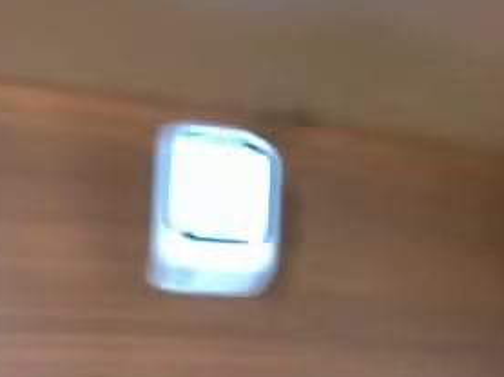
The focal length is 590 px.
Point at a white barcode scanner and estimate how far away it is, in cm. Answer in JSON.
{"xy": [218, 207], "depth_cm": 46.6}
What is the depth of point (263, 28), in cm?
48.7
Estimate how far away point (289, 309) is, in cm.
52.2
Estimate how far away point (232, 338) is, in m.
0.50
